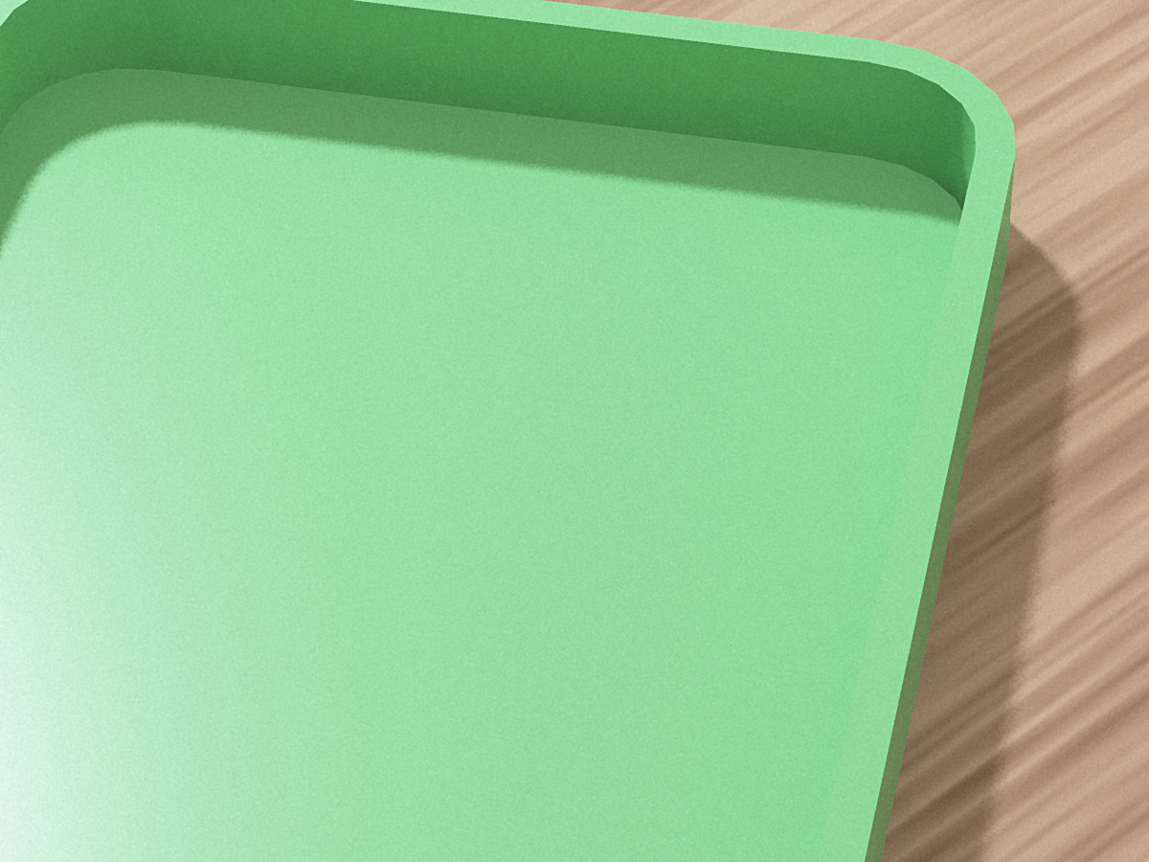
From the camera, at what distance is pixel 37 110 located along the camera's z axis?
99.9cm

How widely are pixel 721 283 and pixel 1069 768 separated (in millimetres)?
148

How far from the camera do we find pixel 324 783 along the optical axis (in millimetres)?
847

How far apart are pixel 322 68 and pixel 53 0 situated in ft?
0.19

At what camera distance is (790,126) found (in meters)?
0.99

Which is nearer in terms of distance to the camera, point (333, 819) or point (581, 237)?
point (333, 819)

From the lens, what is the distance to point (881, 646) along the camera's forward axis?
0.84 m

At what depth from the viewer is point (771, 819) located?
33.11 inches

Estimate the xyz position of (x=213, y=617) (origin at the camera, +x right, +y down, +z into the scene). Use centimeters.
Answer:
(-6.7, 3.4, 88.0)

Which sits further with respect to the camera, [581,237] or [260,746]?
[581,237]

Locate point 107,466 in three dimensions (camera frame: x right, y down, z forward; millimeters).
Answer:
(-90, 7, 913)

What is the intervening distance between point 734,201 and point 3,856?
230mm

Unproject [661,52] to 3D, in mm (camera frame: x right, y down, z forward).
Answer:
(18, -78, 981)

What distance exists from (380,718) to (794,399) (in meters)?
0.12

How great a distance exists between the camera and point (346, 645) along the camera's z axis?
87.5 cm

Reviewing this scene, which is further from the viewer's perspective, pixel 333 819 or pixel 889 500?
pixel 889 500

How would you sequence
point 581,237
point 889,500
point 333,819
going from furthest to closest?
point 581,237 → point 889,500 → point 333,819

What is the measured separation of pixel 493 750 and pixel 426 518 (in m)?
0.06

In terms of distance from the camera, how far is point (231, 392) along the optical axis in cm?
93.0

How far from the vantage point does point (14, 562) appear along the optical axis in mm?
892

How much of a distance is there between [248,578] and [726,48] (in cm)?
16.6

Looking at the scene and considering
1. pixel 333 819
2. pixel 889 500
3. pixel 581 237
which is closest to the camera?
pixel 333 819

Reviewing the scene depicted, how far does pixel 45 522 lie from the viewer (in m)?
0.90
